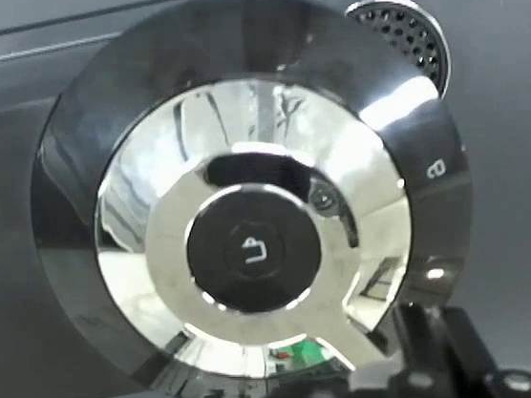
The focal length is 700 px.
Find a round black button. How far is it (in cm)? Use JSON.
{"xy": [252, 240], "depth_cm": 20.6}
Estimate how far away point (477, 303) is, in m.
0.575
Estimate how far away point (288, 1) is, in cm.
19.5
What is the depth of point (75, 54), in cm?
46.2
